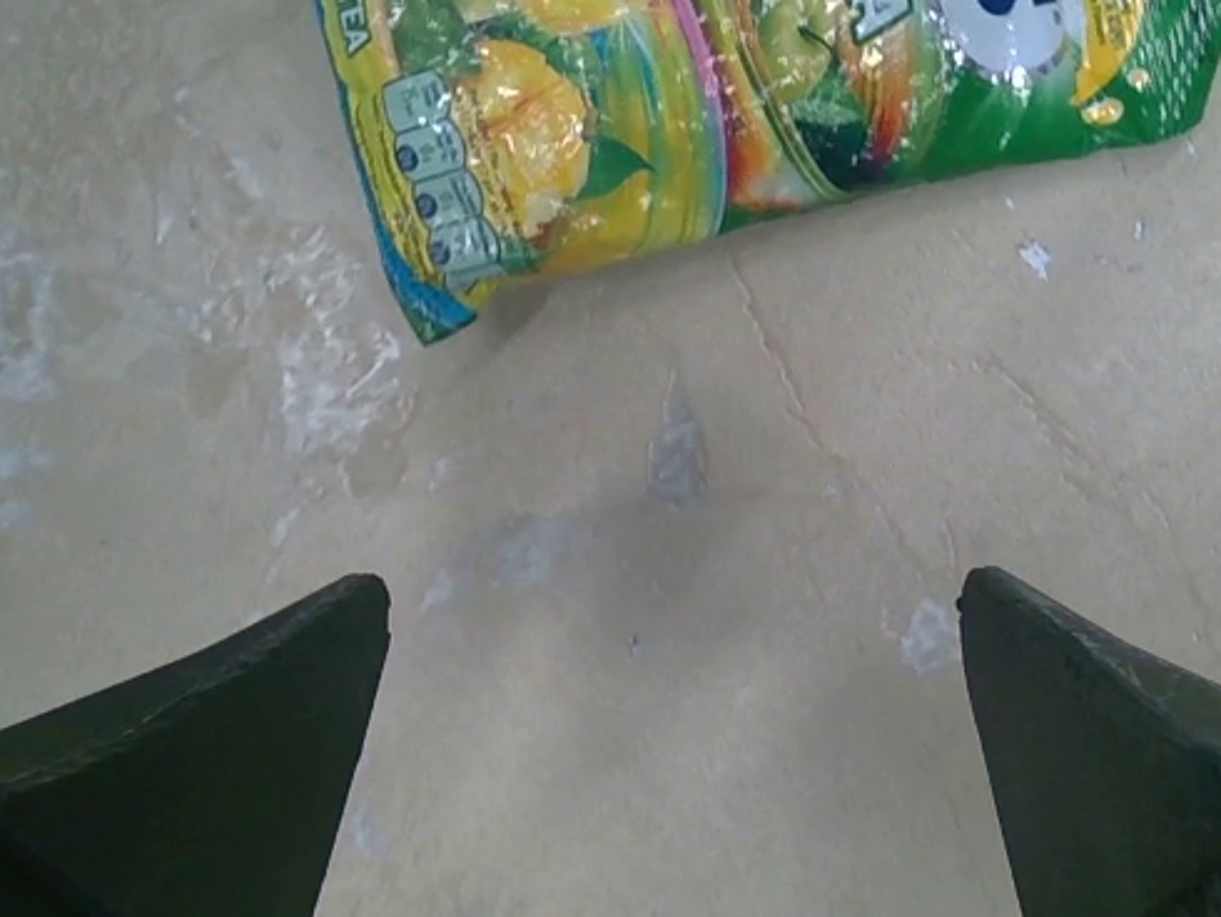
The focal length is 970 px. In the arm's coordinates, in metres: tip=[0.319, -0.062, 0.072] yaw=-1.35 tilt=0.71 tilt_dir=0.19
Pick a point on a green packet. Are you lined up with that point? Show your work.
Green packet: pixel (616, 43)
Spot straight below the gripper: (676, 516)
Error right in the picture ~ -0.009 m
Error up in the picture ~ 0.088 m
Picture right, in the arm's axes = (cos(yaw), sin(yaw)) = (cos(-1.35), sin(-1.35)) = (0.219, -0.976)
Picture up, in the arm's axes = (-sin(yaw), cos(yaw)) = (0.976, 0.219)
Move = error right * picture right + error up * picture up = -0.009 * (0.219, -0.976) + 0.088 * (0.976, 0.219) = (0.084, 0.028) m
Target = tip + move = (0.319, -0.062) + (0.084, 0.028) = (0.403, -0.034) m
Length of the move = sqrt(0.084**2 + 0.028**2) = 0.089 m
Lined up (within 0.02 m)? 0.089 >= 0.02, so no
